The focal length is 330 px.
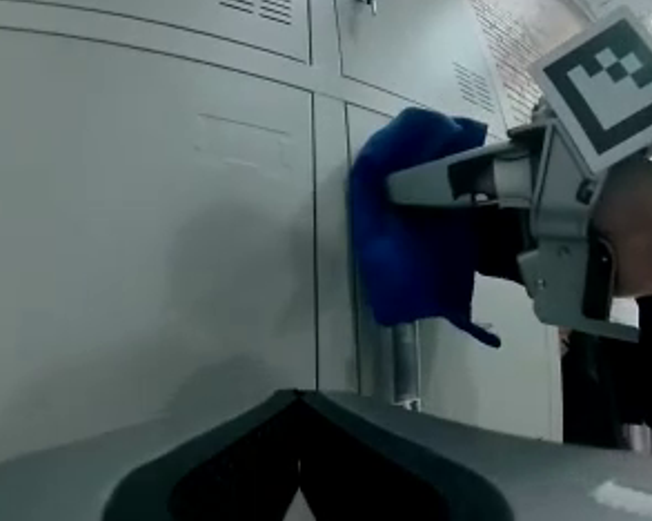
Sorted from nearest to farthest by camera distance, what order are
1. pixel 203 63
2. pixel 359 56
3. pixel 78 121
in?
pixel 78 121 → pixel 203 63 → pixel 359 56

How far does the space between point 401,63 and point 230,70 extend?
0.199 metres

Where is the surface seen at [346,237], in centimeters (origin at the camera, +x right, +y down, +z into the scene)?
(1.5, -1.7, 24.2)

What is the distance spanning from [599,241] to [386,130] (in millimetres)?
150

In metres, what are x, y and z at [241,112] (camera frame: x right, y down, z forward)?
(-0.060, -0.105, 0.220)

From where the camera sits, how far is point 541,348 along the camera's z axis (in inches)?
13.36

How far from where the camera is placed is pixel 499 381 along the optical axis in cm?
29.5

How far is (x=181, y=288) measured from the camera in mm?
181

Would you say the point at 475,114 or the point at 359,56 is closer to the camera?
the point at 359,56

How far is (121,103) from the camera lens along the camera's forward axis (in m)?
0.179

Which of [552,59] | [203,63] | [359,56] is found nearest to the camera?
[552,59]

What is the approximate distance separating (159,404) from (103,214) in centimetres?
11.0

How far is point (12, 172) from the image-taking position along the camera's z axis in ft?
0.463

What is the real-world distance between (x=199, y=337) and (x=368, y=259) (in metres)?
0.116

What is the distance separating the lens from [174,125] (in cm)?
19.4

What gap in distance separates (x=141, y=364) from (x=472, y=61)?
1.709 feet

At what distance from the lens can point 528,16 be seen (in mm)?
2261

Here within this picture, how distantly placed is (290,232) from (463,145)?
129 millimetres

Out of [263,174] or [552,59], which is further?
[263,174]

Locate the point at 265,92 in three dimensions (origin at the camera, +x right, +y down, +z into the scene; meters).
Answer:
(-0.045, -0.128, 0.233)

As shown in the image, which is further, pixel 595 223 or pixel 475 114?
pixel 475 114

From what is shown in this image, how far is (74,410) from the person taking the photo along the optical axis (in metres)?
0.141

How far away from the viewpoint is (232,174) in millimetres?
208
